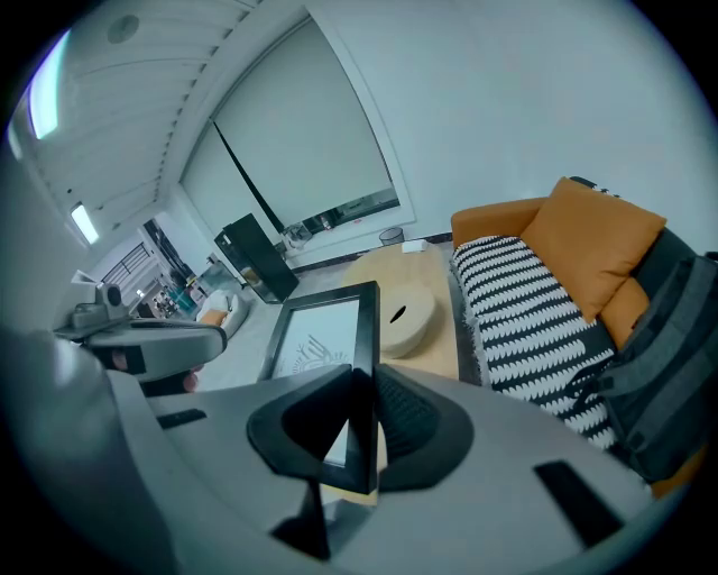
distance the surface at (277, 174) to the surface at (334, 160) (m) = 0.79
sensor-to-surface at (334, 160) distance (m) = 1.42
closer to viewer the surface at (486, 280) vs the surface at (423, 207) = surface at (486, 280)
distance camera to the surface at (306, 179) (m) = 1.64
